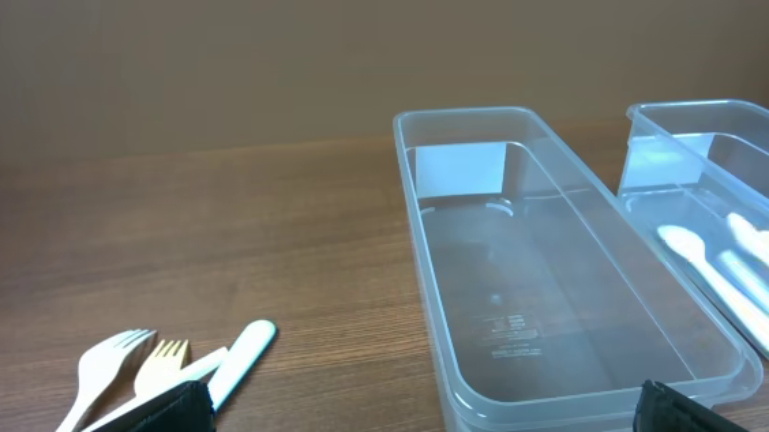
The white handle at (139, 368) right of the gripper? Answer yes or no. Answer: no
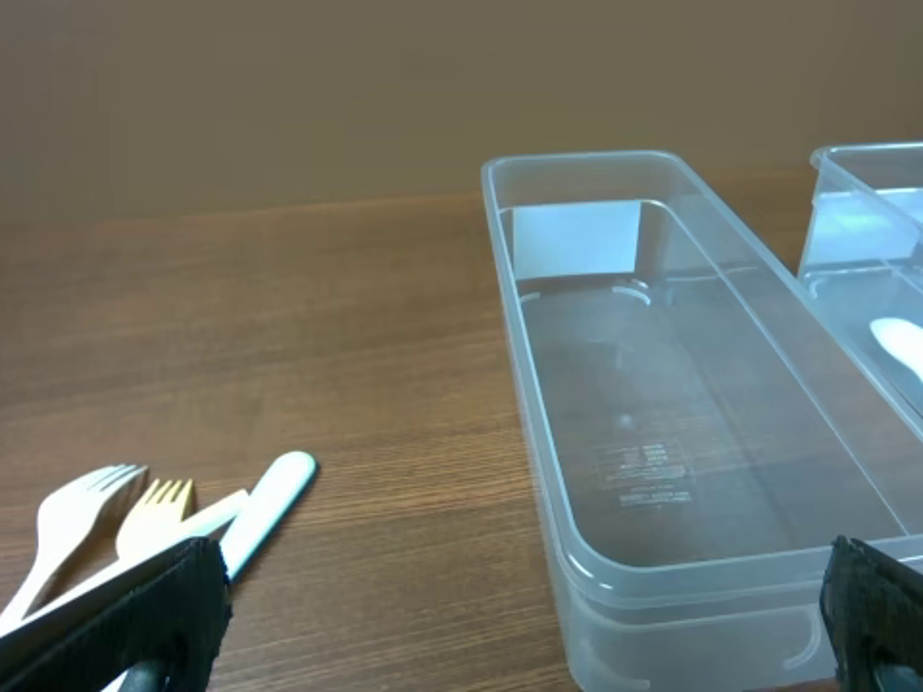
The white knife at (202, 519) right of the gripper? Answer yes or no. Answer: no
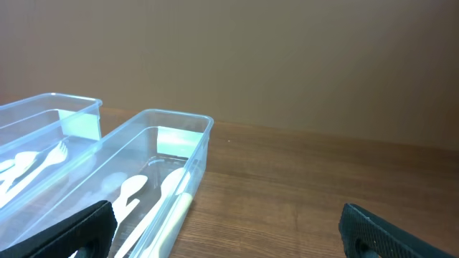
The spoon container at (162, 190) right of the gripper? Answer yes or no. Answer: no
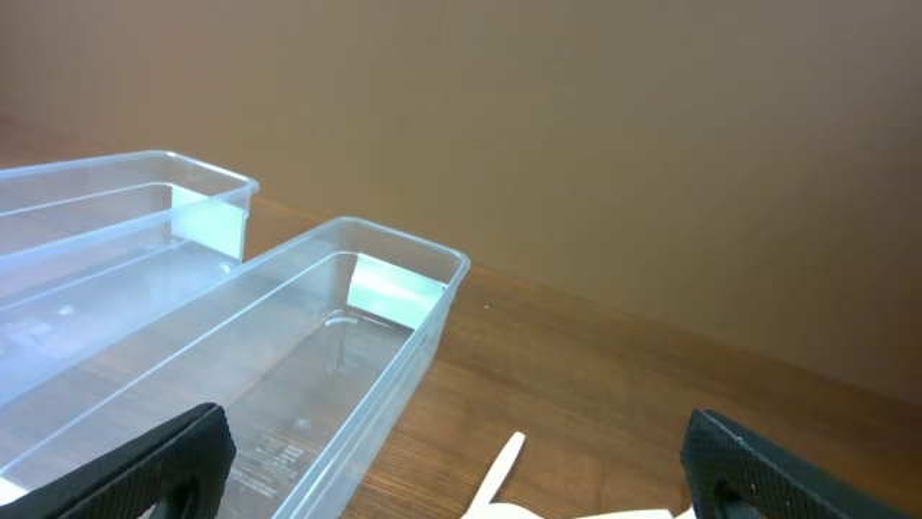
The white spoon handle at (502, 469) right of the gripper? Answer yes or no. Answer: yes
